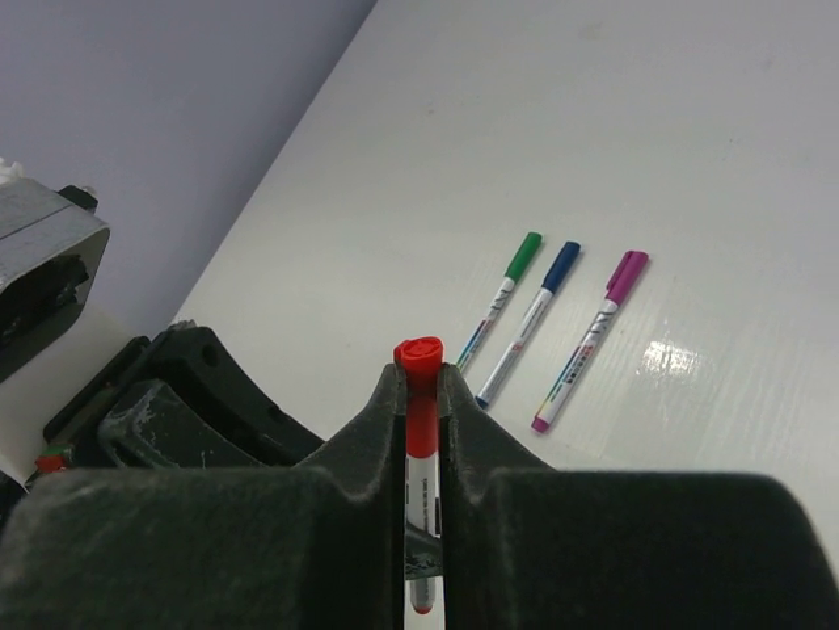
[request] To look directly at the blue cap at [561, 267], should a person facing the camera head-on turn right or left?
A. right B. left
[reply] B
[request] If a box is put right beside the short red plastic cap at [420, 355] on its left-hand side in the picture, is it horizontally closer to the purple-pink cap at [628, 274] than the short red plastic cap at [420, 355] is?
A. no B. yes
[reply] A
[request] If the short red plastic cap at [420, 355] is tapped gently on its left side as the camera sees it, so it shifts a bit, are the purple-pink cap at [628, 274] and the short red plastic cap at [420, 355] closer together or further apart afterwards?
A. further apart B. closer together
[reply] B
